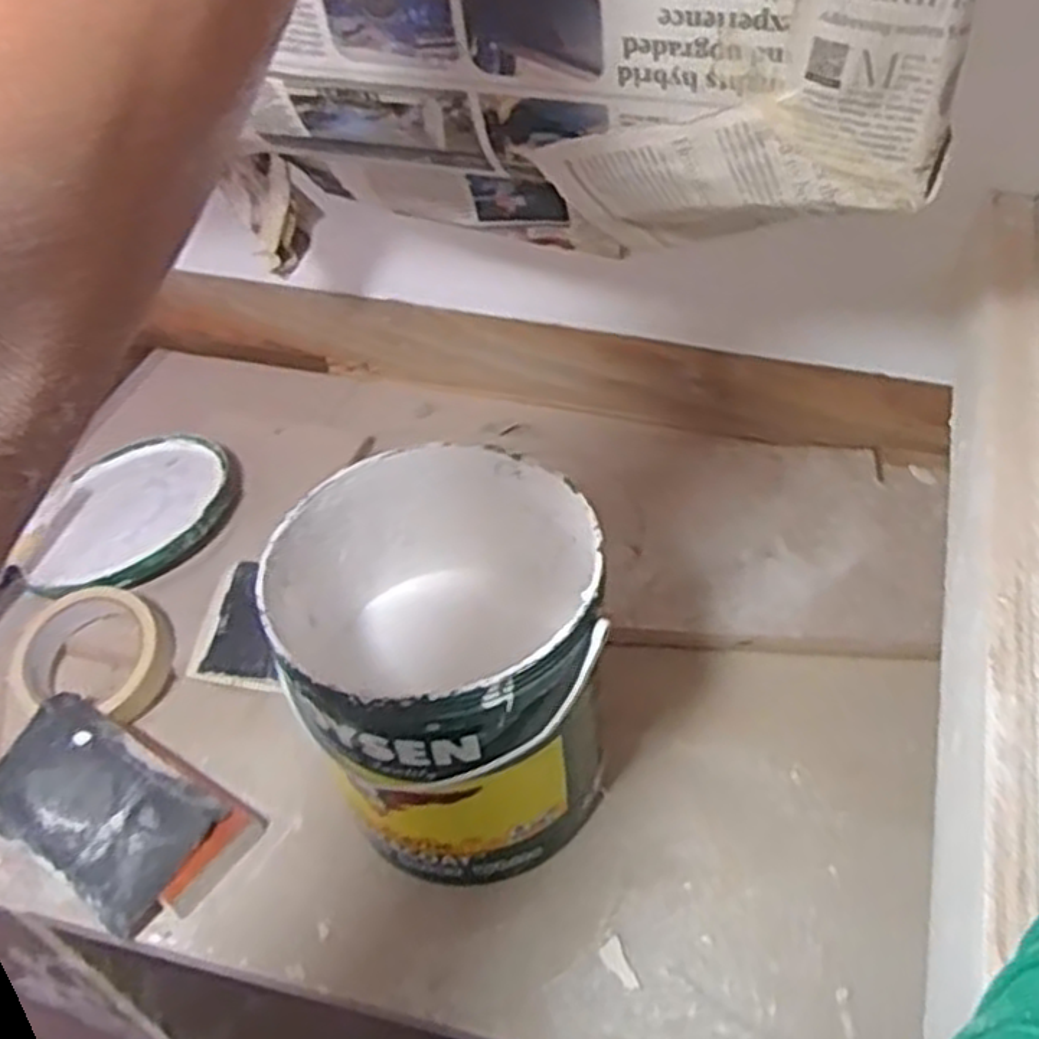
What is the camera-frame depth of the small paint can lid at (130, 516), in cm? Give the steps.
Edge pixels: (19, 572), (238, 463)
Physical size across the line of sight ≈ 18.4 cm
Size in pixels = √((238 − 19)² + (572 − 463)²) = 245 px
Focal length ≈ 980 px
Distance from the camera = focal length × physical size / size in pixels = 980 × 18.4 / 245 = 73.6 cm
